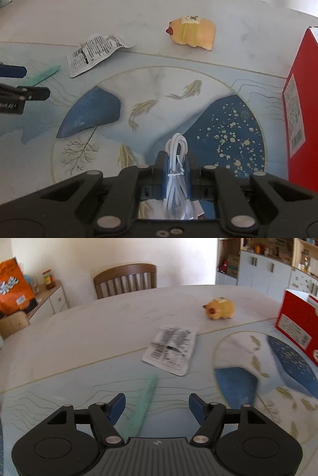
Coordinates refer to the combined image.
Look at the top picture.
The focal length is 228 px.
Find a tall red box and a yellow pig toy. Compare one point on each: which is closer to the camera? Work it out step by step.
Tall red box: pixel (313, 109), depth ≈ 18.5 cm
Yellow pig toy: pixel (194, 33), depth ≈ 32.6 cm
Comparison: 18.5 < 32.6
Closer: tall red box
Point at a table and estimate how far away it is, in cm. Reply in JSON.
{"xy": [38, 24], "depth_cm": 43.7}
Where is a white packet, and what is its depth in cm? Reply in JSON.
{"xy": [96, 53], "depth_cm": 32.9}
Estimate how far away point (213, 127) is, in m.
0.256
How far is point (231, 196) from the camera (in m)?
0.072
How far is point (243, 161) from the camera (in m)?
0.227
